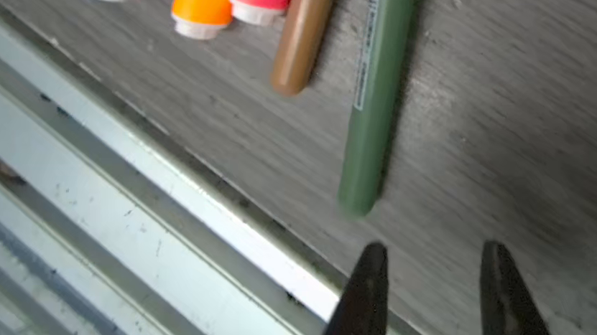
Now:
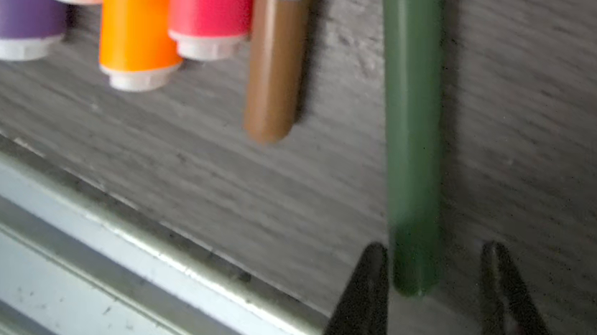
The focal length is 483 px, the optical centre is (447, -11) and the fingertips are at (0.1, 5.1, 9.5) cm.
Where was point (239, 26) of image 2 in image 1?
[281, 3]
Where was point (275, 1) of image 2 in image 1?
out of view
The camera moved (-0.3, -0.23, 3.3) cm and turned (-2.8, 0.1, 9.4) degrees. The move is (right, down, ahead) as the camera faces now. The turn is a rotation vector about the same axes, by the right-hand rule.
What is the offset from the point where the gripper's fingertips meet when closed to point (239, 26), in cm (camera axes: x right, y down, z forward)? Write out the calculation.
Match in image 1: (281, 3)
Lens distortion: small
Corrected for the turn = (281, 3) rotated by (2.8, -0.1, -9.4) degrees = (283, 6)
Parallax in x = 283 − 239 = 44 px
Pixels from centre = 283 − 447 = -164 px
Depth = (focal length × move right − pixels from centre × move ahead) ÷ parallax = (483 × (-0.3) − (-164) × 3.3) ÷ 44 = (-144.9 − (-541.2)) ÷ 44 = 396.3 ÷ 44 = 9.0 cm
Right of the camera = (x − centre x) × depth ÷ focal length = (239 − 447) × 9.0 ÷ 483 = -3.9 cm
Down from the camera = (y − centre y) × depth ÷ focal length = (26 − (-11)) × 9.0 ÷ 483 = 0.7 cm
From the fingertips = (right, down, depth) − fingertips = (-3.9, 0.7, 9.0) − (0.1, 5.1, 9.5) = (-4.0, -4.4, -0.5) cm
Would the fingertips close on that exact spot? no
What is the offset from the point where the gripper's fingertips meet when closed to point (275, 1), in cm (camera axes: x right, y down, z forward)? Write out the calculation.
Match in image 1: out of view, so can't triangulate
Estimated depth ≈ 9.0 cm
Right of the camera = (x − centre x) × depth ÷ focal length = (275 − 447) × 9.0 ÷ 483 = -3.2 cm
Down from the camera = (y − centre y) × depth ÷ focal length = (1 − (-11)) × 9.0 ÷ 483 = 0.2 cm
From the fingertips = (right, down, depth) − fingertips = (-3.2, 0.2, 9.0) − (0.1, 5.1, 9.5) = (-3.3, -4.9, -0.5) cm
Would the fingertips close on that exact spot? no
